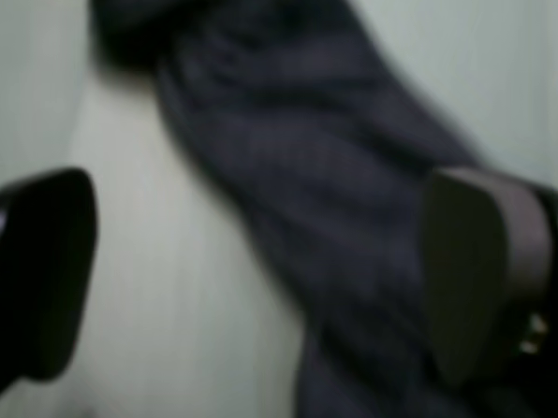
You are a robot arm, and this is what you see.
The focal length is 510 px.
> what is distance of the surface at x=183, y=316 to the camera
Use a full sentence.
The range from the camera to the surface at x=183, y=316 is 209 mm.
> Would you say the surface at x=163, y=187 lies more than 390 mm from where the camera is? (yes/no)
no
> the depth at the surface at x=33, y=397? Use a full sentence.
The surface at x=33, y=397 lies at roughly 187 mm from the camera.
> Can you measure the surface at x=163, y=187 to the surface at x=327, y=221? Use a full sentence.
The distance of the surface at x=163, y=187 from the surface at x=327, y=221 is about 76 mm.
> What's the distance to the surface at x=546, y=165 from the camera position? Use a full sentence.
The surface at x=546, y=165 has a depth from the camera of 272 mm.
